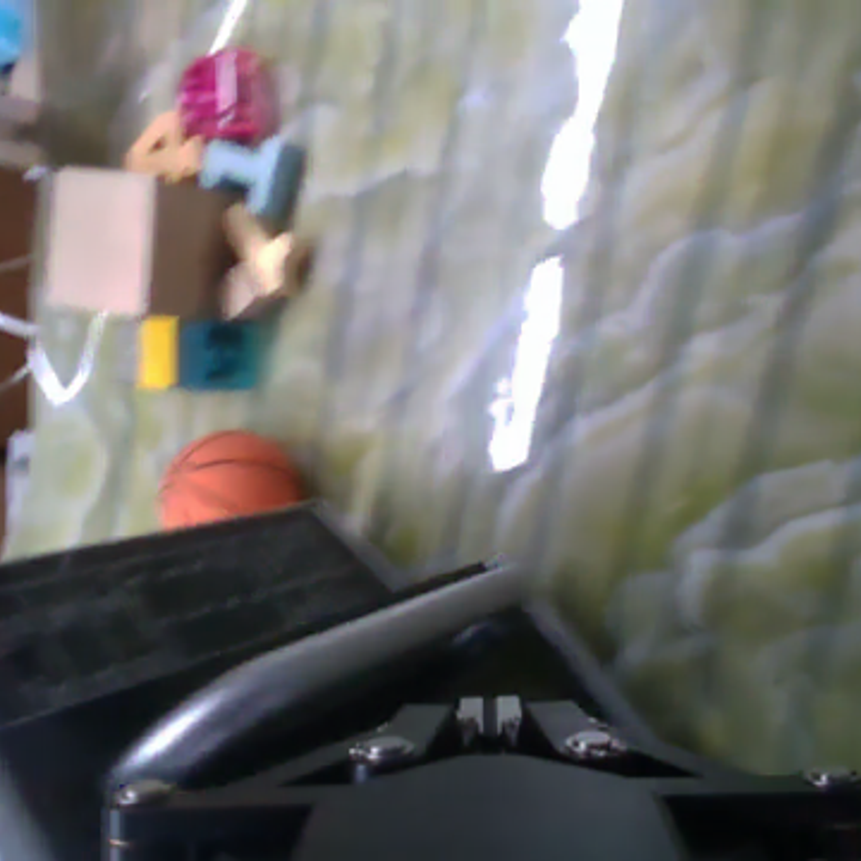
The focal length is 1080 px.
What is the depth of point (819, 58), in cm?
38.9
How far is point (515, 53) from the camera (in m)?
0.447
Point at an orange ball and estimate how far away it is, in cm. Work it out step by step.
Position in the image: (228, 479)
Edge pixels: (160, 489), (289, 462)
Apparent span = √((289 - 160)² + (489 - 462)²) = 132 px
Physical span ≈ 5.6 cm
Depth = focal length · physical span / apparent span = 1080 · 5.6 / 132 = 45.8 cm
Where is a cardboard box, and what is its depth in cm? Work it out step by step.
Position in the image: (137, 252)
Edge pixels: (52, 237), (231, 252)
Apparent span = √((231 - 52)² + (252 - 237)²) = 180 px
Physical span ≈ 7.9 cm
Depth = focal length · physical span / apparent span = 1080 · 7.9 / 180 = 47.4 cm
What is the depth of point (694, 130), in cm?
41.2
